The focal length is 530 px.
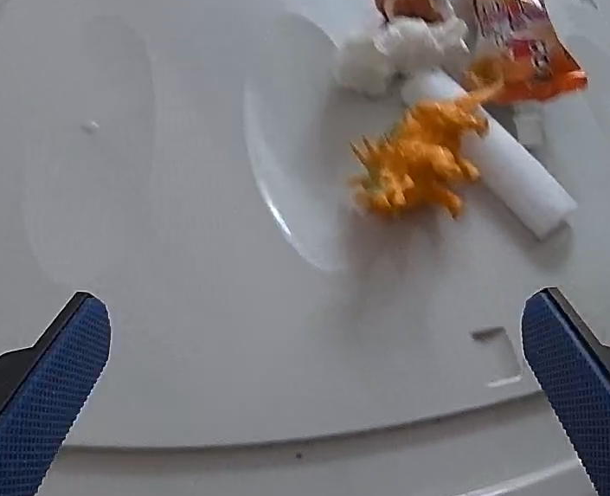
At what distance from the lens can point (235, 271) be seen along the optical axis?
9.08 inches

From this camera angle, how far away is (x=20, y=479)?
0.072 m

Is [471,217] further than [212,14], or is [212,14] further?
[212,14]

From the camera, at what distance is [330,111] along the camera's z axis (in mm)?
287

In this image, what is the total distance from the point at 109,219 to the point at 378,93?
0.166 meters

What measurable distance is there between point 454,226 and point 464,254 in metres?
0.016

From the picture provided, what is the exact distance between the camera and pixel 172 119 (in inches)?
10.54

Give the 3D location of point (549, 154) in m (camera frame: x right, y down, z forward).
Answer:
(0.149, -0.053, 0.297)

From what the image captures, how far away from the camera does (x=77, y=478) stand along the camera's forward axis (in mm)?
176

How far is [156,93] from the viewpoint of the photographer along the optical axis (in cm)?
27.5

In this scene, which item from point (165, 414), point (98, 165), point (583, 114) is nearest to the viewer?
point (165, 414)

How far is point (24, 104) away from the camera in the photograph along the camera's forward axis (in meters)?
0.256

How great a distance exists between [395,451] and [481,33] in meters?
0.258

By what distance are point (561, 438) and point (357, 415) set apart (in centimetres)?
9.4

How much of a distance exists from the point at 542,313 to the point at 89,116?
0.241 m

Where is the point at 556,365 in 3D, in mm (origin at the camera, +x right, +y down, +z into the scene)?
(49, 25, 96)

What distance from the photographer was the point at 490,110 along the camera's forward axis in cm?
30.7

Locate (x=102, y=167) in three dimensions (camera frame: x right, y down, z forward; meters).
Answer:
(-0.099, -0.037, 0.246)

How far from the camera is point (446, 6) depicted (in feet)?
0.993

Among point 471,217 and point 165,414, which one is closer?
point 165,414

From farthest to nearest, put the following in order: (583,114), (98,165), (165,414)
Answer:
1. (583,114)
2. (98,165)
3. (165,414)

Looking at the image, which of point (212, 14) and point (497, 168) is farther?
point (212, 14)

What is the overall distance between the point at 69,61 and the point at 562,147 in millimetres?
306
